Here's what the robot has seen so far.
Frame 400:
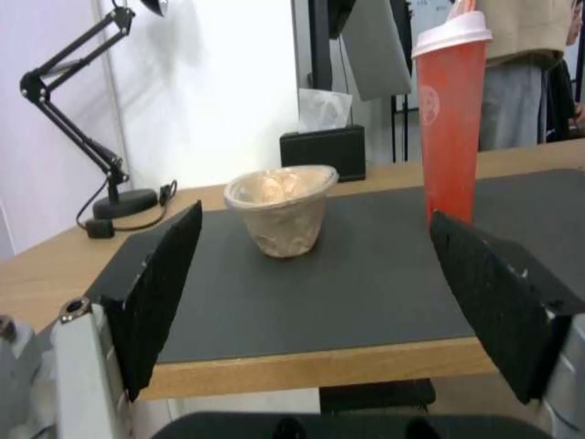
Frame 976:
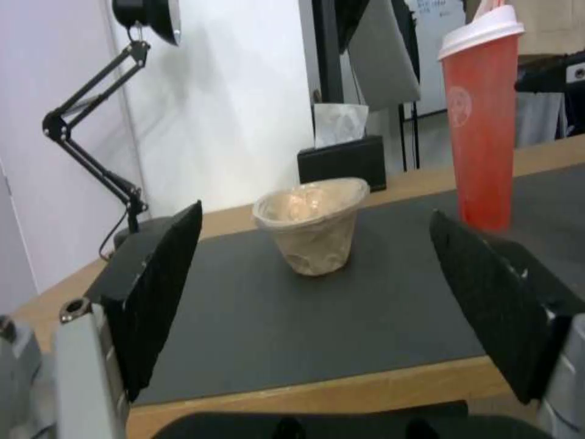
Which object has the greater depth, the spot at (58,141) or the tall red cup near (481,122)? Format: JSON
{"result": "spot at (58,141)"}
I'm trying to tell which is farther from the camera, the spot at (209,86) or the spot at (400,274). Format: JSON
{"result": "spot at (209,86)"}
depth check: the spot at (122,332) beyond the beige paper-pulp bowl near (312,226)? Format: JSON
{"result": false}
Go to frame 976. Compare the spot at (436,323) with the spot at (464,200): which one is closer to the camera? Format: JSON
{"result": "spot at (436,323)"}
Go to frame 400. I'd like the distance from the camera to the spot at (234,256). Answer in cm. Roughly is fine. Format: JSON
{"result_cm": 41}
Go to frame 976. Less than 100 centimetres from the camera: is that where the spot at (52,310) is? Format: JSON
{"result": true}
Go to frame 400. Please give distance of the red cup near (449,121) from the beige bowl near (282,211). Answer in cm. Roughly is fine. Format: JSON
{"result_cm": 22}
